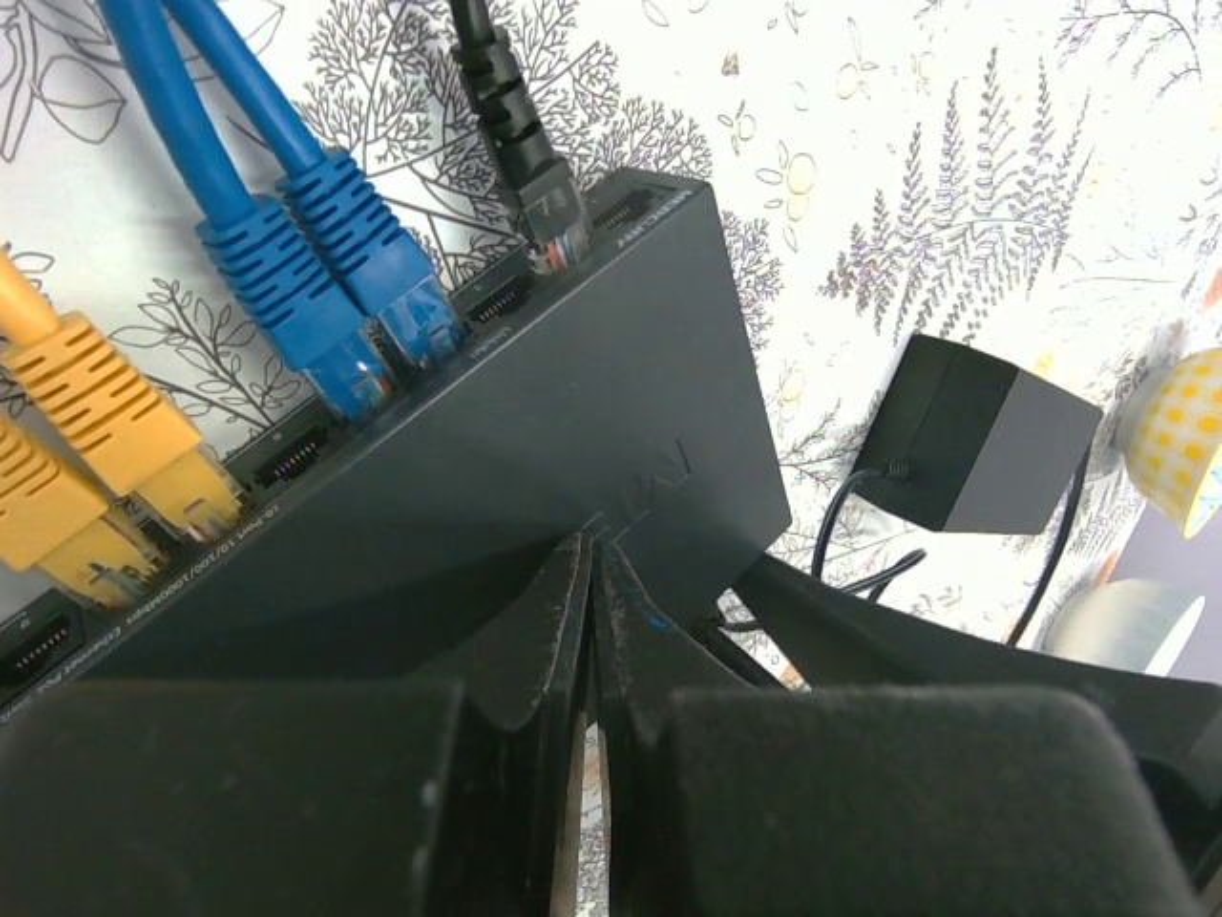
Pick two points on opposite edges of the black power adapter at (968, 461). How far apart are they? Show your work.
Actual size ~ 5.5 cm
Edge pixels: (937, 531), (1011, 366)
Size in the image = sqrt((1011 - 937)**2 + (531 - 366)**2) = 181 px
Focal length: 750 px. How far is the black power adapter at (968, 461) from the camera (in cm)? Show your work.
Distance from the camera = focal length * actual size / size in the image = 750 * 5.5 / 181 = 22.8 cm
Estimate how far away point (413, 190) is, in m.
0.13
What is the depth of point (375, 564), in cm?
11.6
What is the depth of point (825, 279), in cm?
20.7
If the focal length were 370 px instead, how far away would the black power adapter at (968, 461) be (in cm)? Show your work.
Distance from the camera = focal length * actual size / size in the image = 370 * 5.5 / 181 = 11.2 cm
